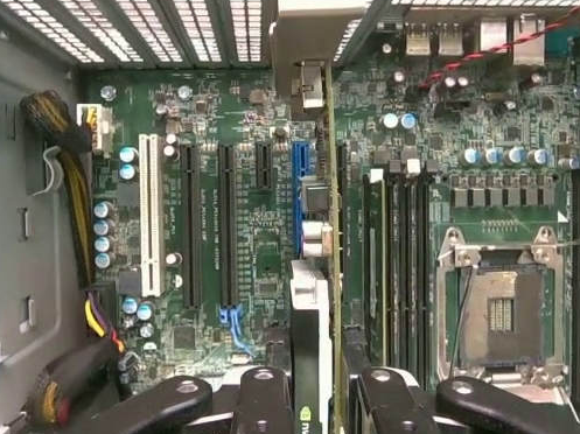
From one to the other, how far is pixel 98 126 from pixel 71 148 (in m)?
0.038

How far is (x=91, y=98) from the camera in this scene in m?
0.248

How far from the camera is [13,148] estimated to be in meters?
0.185

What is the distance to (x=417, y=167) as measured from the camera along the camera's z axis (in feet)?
0.795

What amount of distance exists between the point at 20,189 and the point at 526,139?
0.864 feet

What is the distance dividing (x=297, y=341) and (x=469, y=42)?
199 millimetres

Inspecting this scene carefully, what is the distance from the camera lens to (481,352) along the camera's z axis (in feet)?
0.873

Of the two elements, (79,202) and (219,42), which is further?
(79,202)

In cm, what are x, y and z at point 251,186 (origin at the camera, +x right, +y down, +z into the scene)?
(-2.1, -1.7, 25.6)

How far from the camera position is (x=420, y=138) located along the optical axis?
0.260 meters

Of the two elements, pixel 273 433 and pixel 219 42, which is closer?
pixel 273 433

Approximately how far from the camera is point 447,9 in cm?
22.4

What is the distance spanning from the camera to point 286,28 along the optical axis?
0.389ft

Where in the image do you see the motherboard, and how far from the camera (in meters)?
[240,114], 0.254 meters

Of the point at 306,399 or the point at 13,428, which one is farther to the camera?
the point at 13,428

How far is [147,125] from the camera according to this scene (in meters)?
0.251

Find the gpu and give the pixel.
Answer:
(311, 319)

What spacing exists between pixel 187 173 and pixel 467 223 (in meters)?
0.160

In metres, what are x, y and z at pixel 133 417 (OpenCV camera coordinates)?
(-0.030, 0.039, 0.089)
